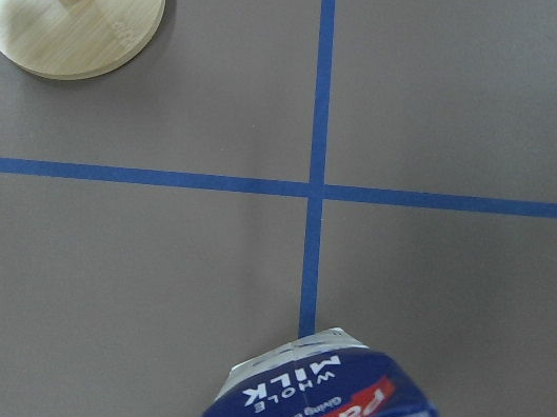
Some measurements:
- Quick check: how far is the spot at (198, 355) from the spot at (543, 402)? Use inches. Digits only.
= 8.3
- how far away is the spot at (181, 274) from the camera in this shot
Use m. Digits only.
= 0.311
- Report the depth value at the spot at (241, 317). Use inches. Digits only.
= 12.1
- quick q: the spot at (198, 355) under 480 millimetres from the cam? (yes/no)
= yes
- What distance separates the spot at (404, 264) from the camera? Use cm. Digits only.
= 31.4
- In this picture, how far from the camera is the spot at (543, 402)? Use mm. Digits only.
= 299
